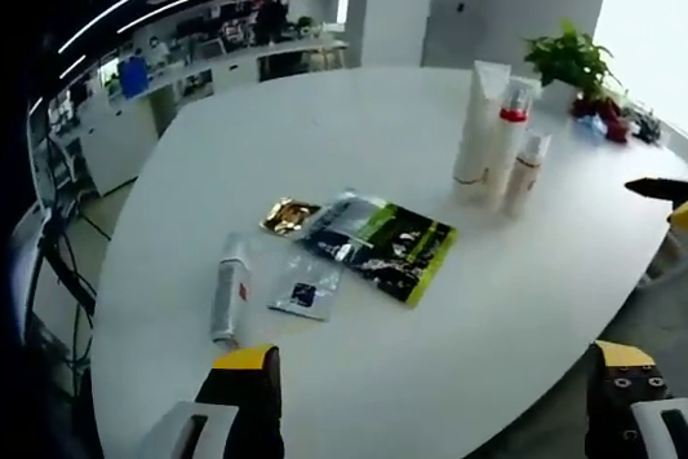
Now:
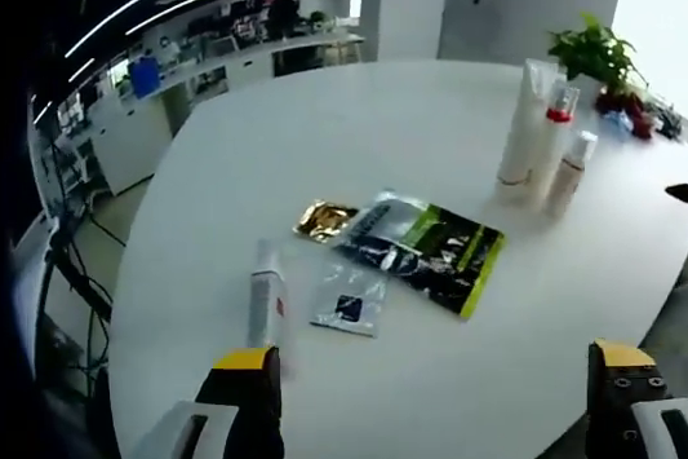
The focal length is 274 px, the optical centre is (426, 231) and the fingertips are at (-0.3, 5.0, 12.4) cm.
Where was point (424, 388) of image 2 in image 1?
[369, 371]
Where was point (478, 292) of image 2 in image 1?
[426, 283]
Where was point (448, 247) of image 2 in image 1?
[400, 241]
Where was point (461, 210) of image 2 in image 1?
[417, 207]
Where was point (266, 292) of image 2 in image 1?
[230, 277]
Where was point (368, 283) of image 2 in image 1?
[323, 273]
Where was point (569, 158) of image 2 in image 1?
[523, 156]
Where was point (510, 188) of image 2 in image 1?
[467, 187]
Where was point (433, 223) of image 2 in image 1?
[388, 219]
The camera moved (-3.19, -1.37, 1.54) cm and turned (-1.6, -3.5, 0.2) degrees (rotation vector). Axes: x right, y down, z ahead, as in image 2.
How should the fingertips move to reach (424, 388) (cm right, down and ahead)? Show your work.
Same point in image 1: (369, 371)
Lens distortion: too large to triangulate
Depth by eye ≈ 18.3 cm
Right of the camera ≈ -0.2 cm
Down from the camera ≈ 11.8 cm
Offset = (right, down, depth) - fingertips = (-0.2, 11.8, 18.3) - (-0.3, 5.0, 12.4) = (0.1, 6.8, 5.9) cm
If I closed now, would that point be between the fingertips? no
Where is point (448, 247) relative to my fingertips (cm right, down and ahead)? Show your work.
Same point in image 1: (400, 241)
Lens distortion: small
Corrected for the turn = (400, 241) rotated by (1.6, 3.5, -0.2) degrees = (417, 233)
Disparity in x = 417 - 448 = -31 px
Pixels from centre = 417 - 426 = -9 px
Depth = (focal length × move right - pixels from centre × move ahead) / disparity = (274 × (-3.19) - (-9) × 1.54) / (-31) = (-874.06 - (-13.86)) / (-31) = -860.2 / (-31) = 27.7 cm
Right of the camera = (x - centre x) × depth / focal length = (448 - 426) × 27.7 / 274 = 2.2 cm
Down from the camera = (y - centre y) × depth / focal length = (247 - 231) × 27.7 / 274 = 1.6 cm
Offset = (right, down, depth) - fingertips = (2.2, 1.6, 27.7) - (-0.3, 5.0, 12.4) = (2.5, -3.4, 15.3) cm
If I closed now, would that point be between the fingertips? no
